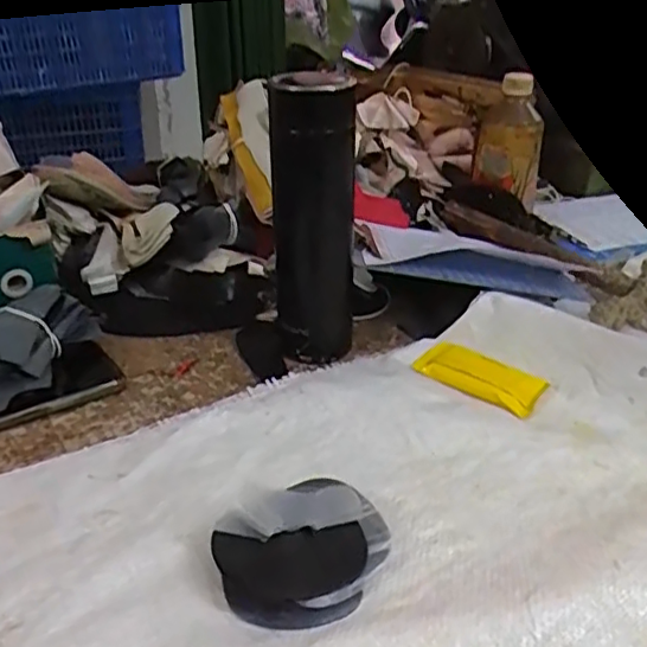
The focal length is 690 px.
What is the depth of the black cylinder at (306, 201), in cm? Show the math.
Edge pixels: (310, 71), (310, 364)
Actual size ≈ 23.5 cm
Size in the image = 364 − 71 = 293 px
Distance = focal length × actual size ÷ size in the image = 690 × 23.5 ÷ 293 = 55.3 cm
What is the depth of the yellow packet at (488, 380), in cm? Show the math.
Edge pixels: (424, 352), (536, 401)
Actual size ≈ 9.7 cm
Size in the image = √((536 − 424)² + (401 − 352)²) = 122 px
Distance = focal length × actual size ÷ size in the image = 690 × 9.7 ÷ 122 = 54.9 cm
